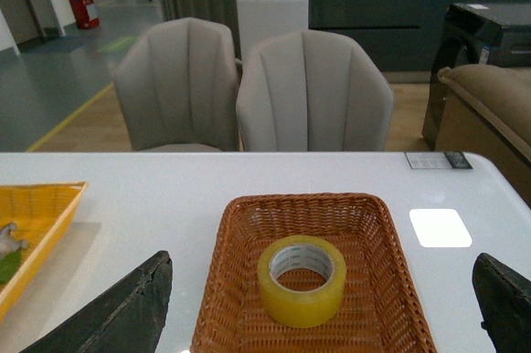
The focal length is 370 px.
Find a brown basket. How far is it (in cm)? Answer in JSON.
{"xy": [375, 349], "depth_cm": 42.1}
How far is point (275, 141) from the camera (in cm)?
112.4
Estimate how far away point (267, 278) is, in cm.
44.1
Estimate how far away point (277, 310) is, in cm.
43.3
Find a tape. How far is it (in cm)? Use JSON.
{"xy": [293, 308], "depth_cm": 42.0}
